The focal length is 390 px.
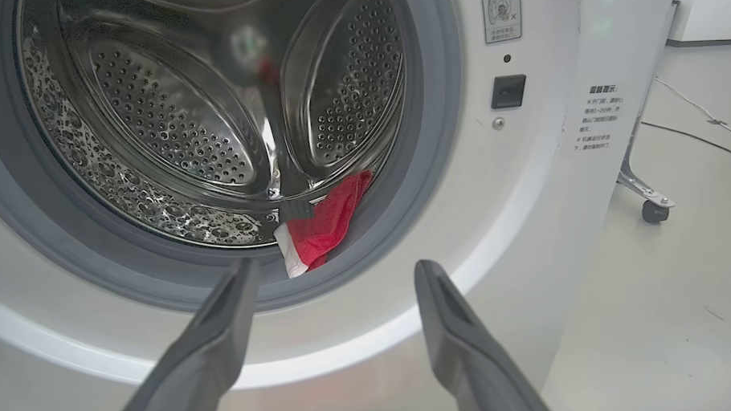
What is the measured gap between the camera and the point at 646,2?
0.249m

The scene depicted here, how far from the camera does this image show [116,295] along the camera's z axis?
304 mm

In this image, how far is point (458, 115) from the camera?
0.919 ft

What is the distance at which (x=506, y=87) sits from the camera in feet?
0.896

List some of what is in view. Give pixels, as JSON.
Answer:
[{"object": "drum garment", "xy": [328, 225]}]

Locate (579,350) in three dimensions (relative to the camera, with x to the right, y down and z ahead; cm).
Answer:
(41.4, 28.1, 75.8)

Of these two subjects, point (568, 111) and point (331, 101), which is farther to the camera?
point (331, 101)

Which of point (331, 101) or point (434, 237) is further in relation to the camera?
point (331, 101)

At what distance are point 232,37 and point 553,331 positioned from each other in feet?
1.763

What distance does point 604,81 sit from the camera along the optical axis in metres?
0.268

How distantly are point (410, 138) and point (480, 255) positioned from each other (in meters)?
0.116

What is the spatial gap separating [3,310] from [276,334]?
21.7cm

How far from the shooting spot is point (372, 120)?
625 millimetres

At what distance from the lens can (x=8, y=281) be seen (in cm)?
27.7

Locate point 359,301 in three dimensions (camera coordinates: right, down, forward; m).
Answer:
(-0.005, 0.086, 0.345)

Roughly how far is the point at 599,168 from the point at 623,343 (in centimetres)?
66.8

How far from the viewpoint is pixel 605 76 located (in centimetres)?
26.7
